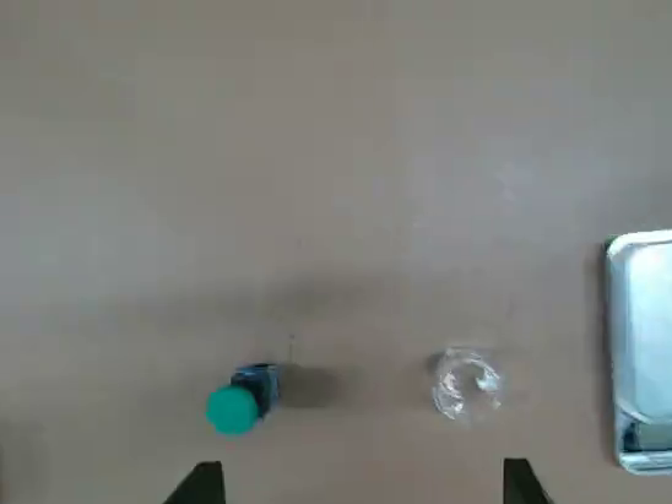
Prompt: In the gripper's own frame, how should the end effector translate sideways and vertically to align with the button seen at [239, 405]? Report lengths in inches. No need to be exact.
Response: 4 to the left, 2 down

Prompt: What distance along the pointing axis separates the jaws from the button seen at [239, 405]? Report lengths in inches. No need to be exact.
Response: 7

